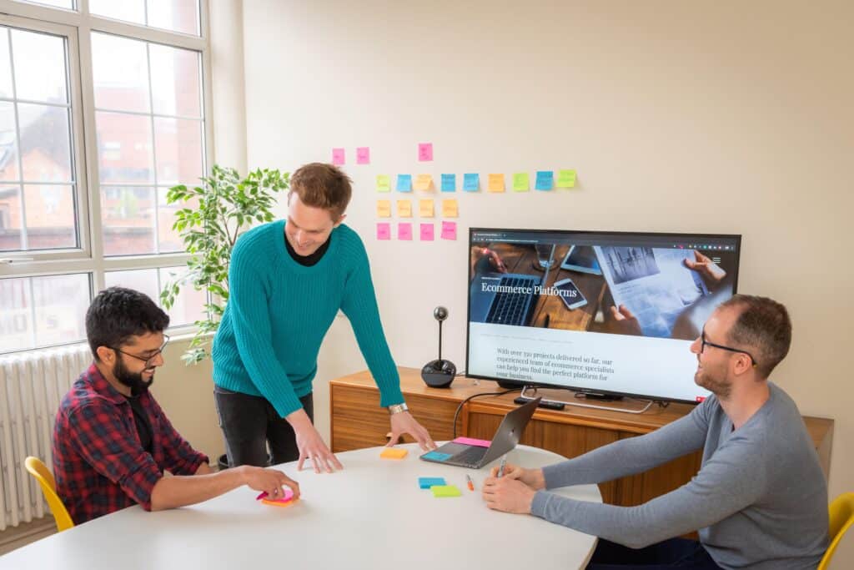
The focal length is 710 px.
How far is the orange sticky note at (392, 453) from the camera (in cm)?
213.5
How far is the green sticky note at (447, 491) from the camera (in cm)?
186.1
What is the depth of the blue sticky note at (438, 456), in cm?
210.9
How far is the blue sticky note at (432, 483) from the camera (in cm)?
191.8
